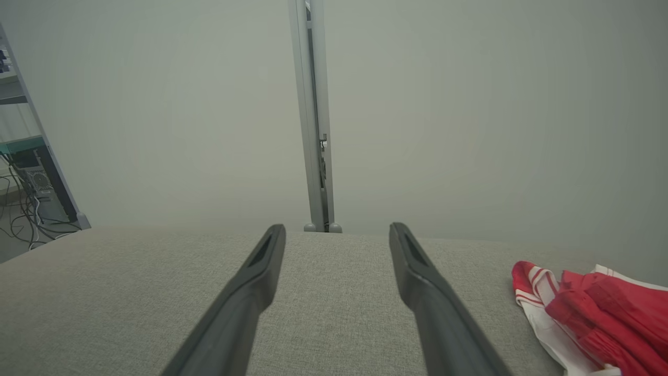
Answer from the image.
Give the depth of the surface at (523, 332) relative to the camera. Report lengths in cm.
24.1 cm.
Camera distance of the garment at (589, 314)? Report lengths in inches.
7.2 in.
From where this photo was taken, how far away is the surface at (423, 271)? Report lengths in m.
0.083 m.
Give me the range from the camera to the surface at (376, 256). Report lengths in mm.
382 mm.
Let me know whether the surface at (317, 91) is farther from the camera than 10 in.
Yes.
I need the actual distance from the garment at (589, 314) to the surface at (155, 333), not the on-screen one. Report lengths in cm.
38.4 cm.
